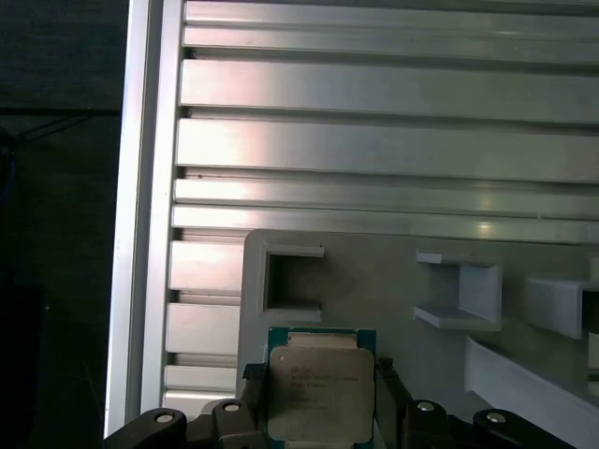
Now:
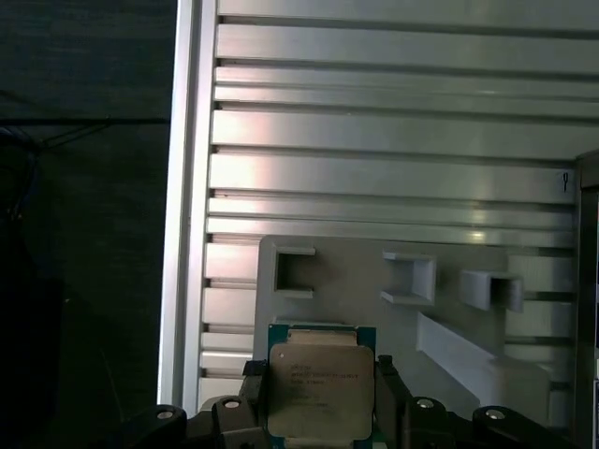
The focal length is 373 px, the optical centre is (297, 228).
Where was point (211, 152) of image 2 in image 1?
[179, 115]
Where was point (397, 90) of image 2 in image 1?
[433, 32]
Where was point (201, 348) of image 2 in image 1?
[164, 387]
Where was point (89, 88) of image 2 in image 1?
[72, 78]
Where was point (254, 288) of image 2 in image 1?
[237, 303]
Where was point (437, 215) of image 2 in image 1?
[490, 203]
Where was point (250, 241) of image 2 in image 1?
[232, 239]
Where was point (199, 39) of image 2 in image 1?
out of view
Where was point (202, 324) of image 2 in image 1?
[166, 353]
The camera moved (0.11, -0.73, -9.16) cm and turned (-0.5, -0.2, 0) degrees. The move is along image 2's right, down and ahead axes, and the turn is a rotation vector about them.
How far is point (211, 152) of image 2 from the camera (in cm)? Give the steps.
Same point in image 1: (179, 115)
Lens distortion: small
Without the rotation = (179, 115) rotated by (0.5, 0.2, 0) degrees = (180, 112)
Shift in y = 112 - 152 = -40 px
Pixels from centre = 112 - 228 = -116 px
Depth = (focal length × move down - pixels from centre × move ahead) / shift = (373 × (-0.73) - (-116) × (-9.16)) / (-40) = (-272.29 - 1062.56) / (-40) = -1334.85 / (-40) = 33.4 cm
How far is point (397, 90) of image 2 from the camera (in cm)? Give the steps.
Same point in image 1: (433, 32)
Lens distortion: small
Without the rotation = (433, 32) rotated by (0.5, 0.2, 0) degrees = (435, 28)
Shift in y = 28 - 90 = -62 px
Pixels from centre = 28 - 228 = -200 px
Depth = (focal length × move down - pixels from centre × move ahead) / shift = (373 × (-0.73) - (-200) × (-9.16)) / (-62) = (-272.29 - 1832) / (-62) = -2104.29 / (-62) = 33.9 cm
